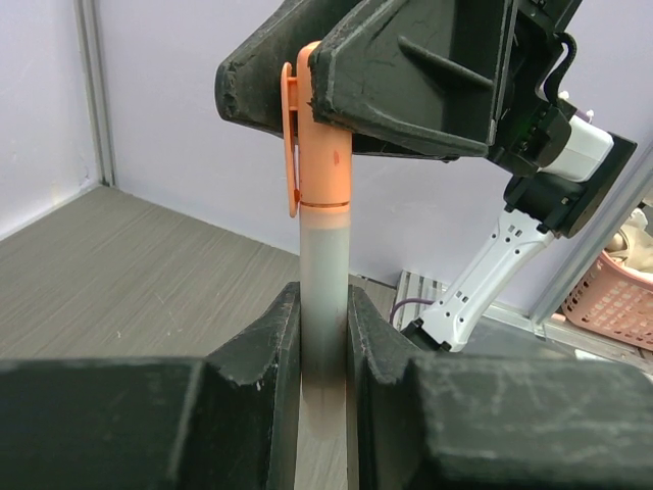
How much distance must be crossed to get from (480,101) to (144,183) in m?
0.936

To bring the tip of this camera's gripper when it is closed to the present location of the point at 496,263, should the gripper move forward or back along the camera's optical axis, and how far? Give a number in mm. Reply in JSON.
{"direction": "forward", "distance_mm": 351}

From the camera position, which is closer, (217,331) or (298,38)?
(298,38)

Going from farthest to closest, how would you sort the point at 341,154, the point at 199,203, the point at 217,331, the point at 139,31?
the point at 199,203 → the point at 139,31 → the point at 217,331 → the point at 341,154

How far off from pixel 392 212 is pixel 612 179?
41.5cm

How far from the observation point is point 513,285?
2.725ft

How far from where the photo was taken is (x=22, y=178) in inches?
29.29

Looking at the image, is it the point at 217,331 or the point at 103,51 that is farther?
the point at 103,51

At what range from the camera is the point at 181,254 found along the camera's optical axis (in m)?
0.781

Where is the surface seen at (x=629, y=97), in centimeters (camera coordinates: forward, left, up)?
(60.3, -46.1, 22.8)

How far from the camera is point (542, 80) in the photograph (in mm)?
248

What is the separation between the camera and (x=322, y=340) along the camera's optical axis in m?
0.117

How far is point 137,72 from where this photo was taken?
789 mm

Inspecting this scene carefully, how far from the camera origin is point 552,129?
25.5 cm

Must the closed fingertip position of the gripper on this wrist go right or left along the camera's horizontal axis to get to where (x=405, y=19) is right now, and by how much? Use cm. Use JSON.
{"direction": "right", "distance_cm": 2.3}

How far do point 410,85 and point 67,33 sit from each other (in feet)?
2.867

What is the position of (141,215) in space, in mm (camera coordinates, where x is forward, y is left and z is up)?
(852, 397, 66)

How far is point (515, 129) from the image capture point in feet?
0.836

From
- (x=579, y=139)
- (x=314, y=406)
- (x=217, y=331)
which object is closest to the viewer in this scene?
(x=314, y=406)

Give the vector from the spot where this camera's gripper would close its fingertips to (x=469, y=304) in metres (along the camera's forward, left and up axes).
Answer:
(0.359, -0.184, -0.057)

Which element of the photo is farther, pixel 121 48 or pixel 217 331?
pixel 121 48

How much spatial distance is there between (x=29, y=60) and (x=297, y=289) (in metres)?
0.817

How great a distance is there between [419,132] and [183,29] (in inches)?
30.01

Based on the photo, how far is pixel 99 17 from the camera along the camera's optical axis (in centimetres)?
74.8

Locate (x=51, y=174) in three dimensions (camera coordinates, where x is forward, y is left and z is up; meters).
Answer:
(0.803, 0.558, 0.148)

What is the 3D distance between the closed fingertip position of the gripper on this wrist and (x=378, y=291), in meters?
0.680

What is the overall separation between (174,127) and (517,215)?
685 mm
